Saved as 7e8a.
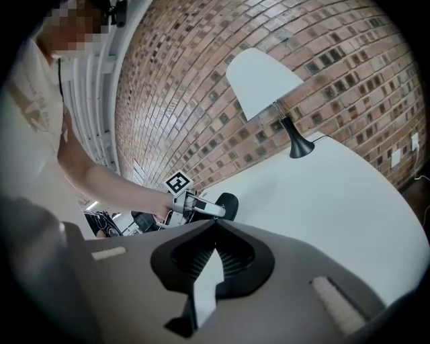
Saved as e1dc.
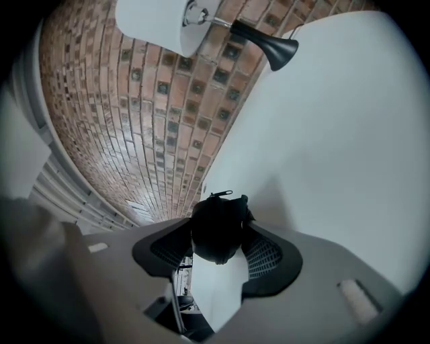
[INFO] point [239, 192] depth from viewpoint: 0.212 meters
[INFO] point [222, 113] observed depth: 0.347 meters
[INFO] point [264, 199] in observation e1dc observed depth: 0.139 meters
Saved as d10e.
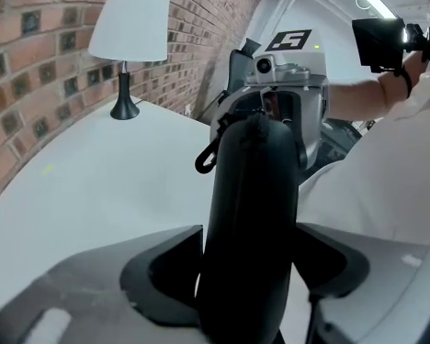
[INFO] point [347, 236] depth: 0.059 meters
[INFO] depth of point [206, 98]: 1.696 meters
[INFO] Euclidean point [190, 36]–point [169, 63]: 0.247 meters
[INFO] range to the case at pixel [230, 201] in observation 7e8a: 0.284 meters
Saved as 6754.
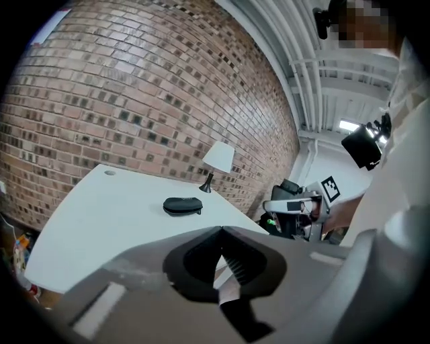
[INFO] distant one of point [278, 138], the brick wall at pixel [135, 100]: Point [278, 138]
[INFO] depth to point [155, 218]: 0.291 meters
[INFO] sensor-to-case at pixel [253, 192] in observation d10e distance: 0.083 meters
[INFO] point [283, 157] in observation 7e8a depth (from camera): 0.366 meters
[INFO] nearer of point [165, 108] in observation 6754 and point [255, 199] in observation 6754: Point [165, 108] in observation 6754
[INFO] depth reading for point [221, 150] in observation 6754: 0.640 meters
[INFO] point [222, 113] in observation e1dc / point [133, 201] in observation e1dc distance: 1.517 meters
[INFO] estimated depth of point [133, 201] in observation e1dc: 1.118 meters
